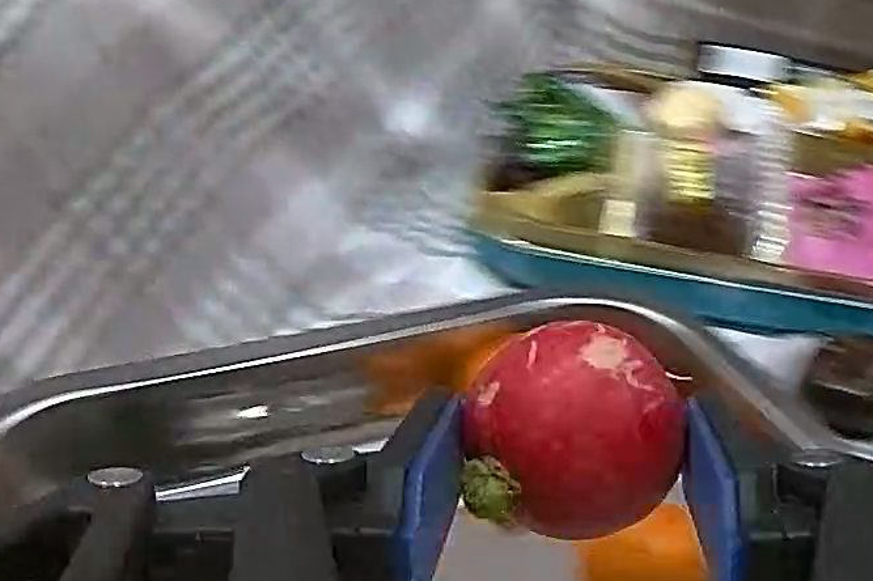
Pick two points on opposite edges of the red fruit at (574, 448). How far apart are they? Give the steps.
Physical size ~ 3.3 cm
Edge pixels: (574, 321), (574, 538)
Apparent size = 538 - 321 = 217 px
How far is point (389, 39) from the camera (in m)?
0.45
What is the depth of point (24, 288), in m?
0.29
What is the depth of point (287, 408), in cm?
30.3
